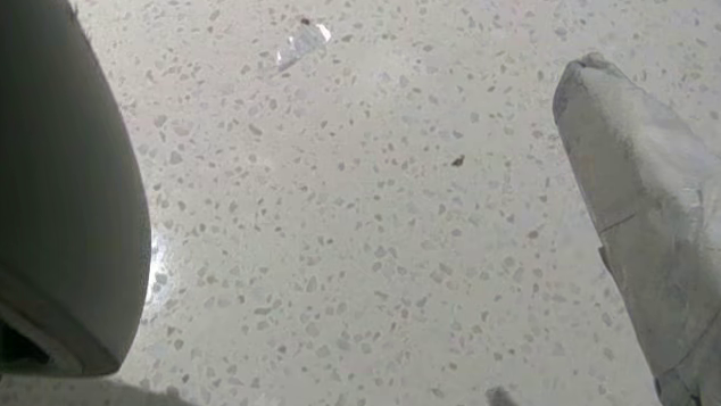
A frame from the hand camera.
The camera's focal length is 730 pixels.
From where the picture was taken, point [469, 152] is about twenty-five centimetres away.
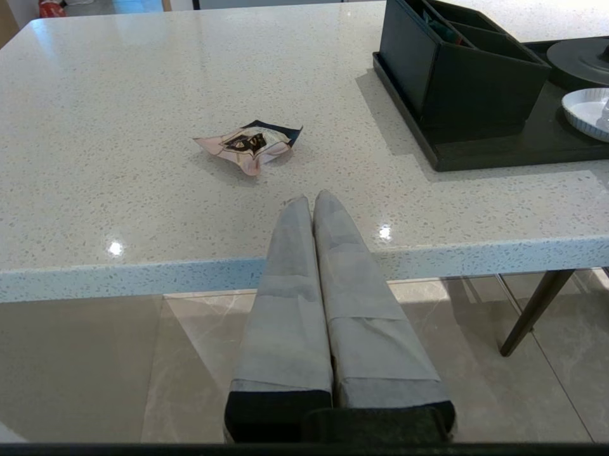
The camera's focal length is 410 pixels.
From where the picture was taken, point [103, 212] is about thirty-three centimetres away.
